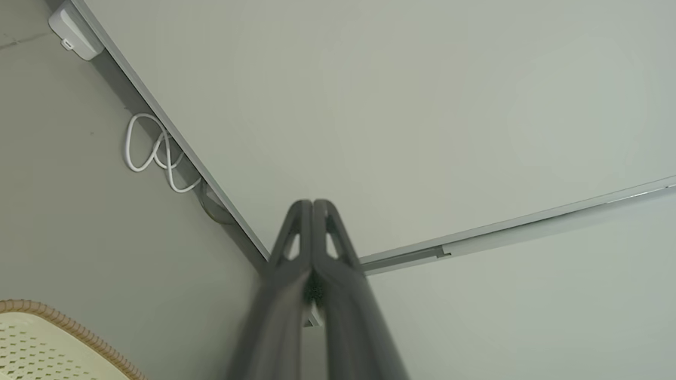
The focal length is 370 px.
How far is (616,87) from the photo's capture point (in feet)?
2.188

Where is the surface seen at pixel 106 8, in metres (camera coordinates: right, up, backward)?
(-0.406, 0.319, -0.614)

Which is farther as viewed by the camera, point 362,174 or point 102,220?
point 362,174

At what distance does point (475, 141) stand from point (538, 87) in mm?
144

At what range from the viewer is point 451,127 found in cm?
72.6

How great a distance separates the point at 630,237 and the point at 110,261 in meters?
1.091

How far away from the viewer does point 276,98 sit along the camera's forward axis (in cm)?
70.4

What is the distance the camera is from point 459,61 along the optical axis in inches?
25.62

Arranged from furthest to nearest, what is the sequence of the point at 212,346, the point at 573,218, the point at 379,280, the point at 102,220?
1. the point at 379,280
2. the point at 573,218
3. the point at 212,346
4. the point at 102,220

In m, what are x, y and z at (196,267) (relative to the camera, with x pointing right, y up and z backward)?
(-0.311, -0.171, -0.801)

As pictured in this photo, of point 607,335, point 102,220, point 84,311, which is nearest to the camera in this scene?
point 84,311

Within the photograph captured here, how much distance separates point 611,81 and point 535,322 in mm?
698

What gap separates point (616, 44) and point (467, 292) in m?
0.663

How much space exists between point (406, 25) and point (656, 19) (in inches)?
16.12

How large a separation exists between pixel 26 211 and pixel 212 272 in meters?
0.412

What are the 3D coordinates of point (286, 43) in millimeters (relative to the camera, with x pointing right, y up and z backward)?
(-90, 260, -643)

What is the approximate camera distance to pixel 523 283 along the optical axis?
970mm

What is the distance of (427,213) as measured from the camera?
2.817 feet

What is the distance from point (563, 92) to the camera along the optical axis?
67.7cm

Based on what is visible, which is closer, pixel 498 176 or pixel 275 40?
pixel 275 40

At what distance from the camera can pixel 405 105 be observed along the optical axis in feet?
2.304

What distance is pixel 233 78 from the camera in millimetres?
683

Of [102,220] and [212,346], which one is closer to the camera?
[102,220]
